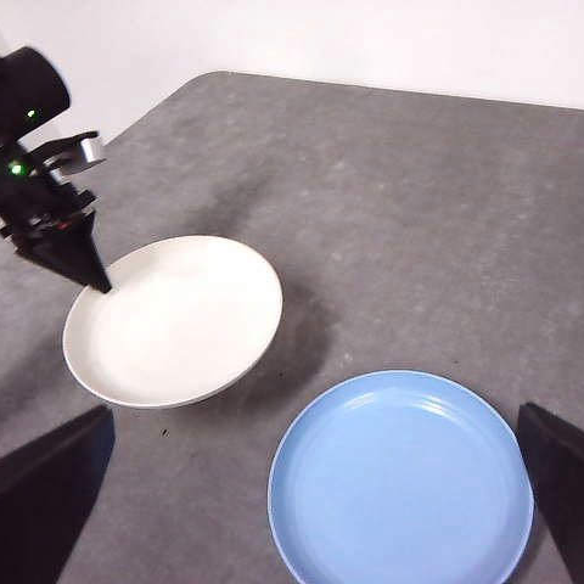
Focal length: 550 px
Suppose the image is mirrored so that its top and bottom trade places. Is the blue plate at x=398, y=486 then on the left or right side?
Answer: right
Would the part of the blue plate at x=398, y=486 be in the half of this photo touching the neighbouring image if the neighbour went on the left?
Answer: no
